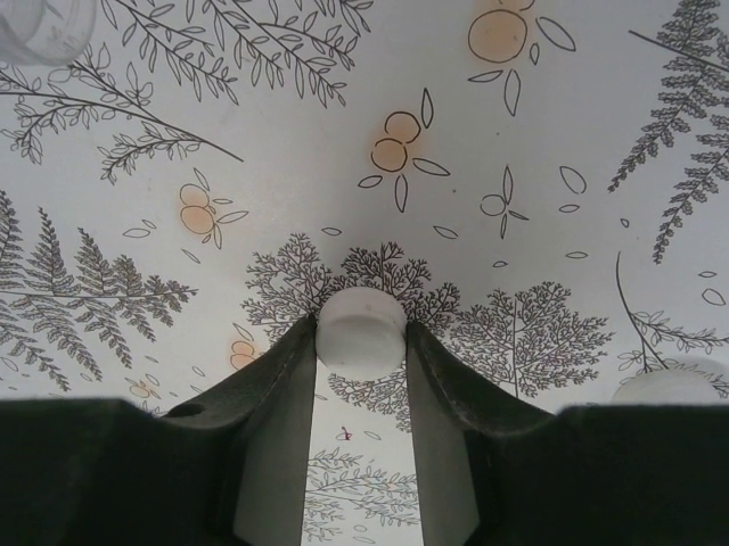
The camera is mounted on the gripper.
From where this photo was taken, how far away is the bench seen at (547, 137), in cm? The depth is 11.1 cm.
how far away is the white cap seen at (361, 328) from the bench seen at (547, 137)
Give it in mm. Best guess: 73 mm.
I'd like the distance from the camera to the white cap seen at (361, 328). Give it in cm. 13.5 cm.
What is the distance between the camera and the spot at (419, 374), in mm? 111 mm, roughly.
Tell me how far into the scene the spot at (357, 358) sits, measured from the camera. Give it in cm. 14.2 cm from the camera.
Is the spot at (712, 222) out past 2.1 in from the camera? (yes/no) Yes.
